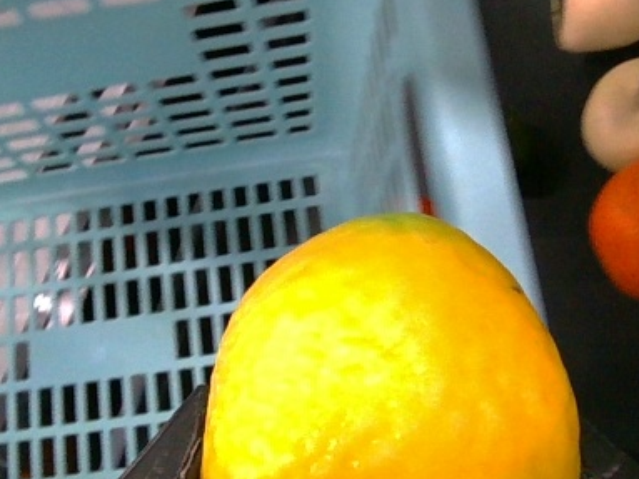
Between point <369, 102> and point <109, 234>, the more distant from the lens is point <109, 234>.
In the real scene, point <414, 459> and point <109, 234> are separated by 34.5 cm, point to point.
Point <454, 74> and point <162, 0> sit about 13.2 cm from each other.
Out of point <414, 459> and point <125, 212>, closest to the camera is point <414, 459>.
